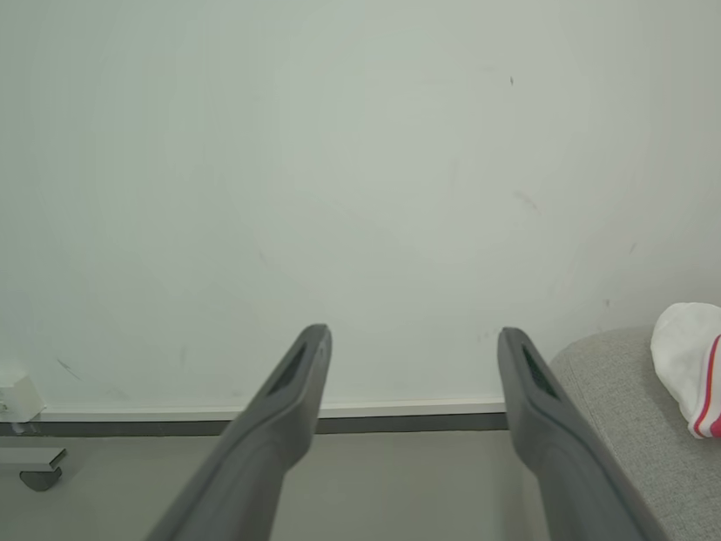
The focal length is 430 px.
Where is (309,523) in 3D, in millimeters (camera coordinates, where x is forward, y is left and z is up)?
(652, 83, -400)

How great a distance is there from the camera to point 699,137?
1.717ft

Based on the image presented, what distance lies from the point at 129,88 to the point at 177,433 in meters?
0.636

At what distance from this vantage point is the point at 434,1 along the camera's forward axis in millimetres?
548

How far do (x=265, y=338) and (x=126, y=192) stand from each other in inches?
12.44

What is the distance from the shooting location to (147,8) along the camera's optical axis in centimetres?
62.9

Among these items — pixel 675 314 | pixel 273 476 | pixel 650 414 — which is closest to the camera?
pixel 273 476

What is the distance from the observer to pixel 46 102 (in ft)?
2.326

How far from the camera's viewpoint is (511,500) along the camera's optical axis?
609 mm

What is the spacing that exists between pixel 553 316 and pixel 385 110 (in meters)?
0.408

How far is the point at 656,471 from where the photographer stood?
250 millimetres

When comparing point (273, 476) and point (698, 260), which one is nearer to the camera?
point (273, 476)

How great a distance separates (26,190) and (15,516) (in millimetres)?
567

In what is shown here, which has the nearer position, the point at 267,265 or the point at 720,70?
the point at 720,70

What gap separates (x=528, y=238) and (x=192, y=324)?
23.52 inches

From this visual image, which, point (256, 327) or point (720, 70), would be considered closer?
point (720, 70)

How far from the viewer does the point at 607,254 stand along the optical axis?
604 millimetres

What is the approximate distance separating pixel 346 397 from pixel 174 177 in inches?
18.34

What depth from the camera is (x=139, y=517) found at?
0.724m

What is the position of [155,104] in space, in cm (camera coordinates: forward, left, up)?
(67.4, 29.2, 23.6)

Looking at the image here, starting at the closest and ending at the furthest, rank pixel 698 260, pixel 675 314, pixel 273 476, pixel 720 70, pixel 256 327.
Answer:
pixel 273 476
pixel 675 314
pixel 720 70
pixel 698 260
pixel 256 327

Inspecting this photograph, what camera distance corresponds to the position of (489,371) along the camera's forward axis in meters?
0.716

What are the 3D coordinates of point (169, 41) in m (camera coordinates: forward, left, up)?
(0.639, 0.257, 0.310)
